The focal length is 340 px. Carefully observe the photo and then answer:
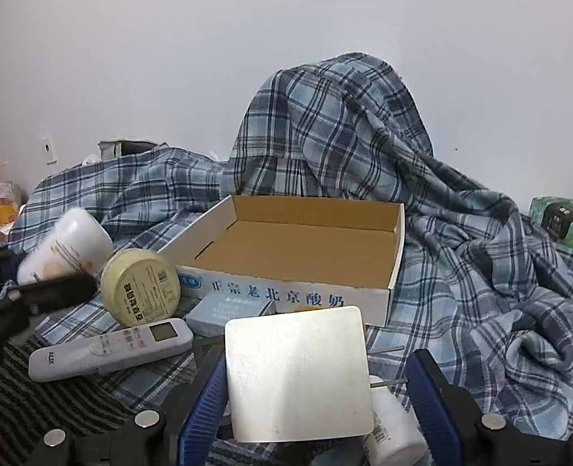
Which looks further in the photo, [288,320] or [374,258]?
[374,258]

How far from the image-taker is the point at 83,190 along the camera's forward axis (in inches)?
19.38

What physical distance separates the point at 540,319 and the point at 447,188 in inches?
7.80

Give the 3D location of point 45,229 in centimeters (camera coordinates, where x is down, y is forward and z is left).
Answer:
(-1.5, 43.1, 37.8)

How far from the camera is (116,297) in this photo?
0.252m

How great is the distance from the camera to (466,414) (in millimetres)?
66

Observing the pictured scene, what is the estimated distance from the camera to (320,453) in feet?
0.553

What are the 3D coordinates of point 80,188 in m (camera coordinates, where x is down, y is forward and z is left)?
(-0.083, 0.495, 0.350)

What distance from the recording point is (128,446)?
6.0 centimetres

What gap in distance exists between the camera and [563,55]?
338 mm

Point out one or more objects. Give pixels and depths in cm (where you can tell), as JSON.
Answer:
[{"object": "cream round tin", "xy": [141, 286], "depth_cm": 26.9}, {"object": "small blue box", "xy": [230, 311]}, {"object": "plaid blanket", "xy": [510, 294], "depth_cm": 27.0}, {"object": "small white bottle", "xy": [392, 429], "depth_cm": 14.6}, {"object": "white remote", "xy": [109, 349], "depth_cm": 22.7}, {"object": "white square box", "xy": [297, 378], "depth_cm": 10.4}]

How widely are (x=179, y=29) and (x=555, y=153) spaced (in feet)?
2.388

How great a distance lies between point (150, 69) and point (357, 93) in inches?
19.81

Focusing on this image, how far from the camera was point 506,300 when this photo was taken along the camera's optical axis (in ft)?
0.879

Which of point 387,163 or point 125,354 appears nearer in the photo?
point 125,354

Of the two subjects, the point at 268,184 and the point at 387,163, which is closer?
the point at 387,163

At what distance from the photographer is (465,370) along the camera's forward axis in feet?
0.656

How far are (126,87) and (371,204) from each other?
0.638m
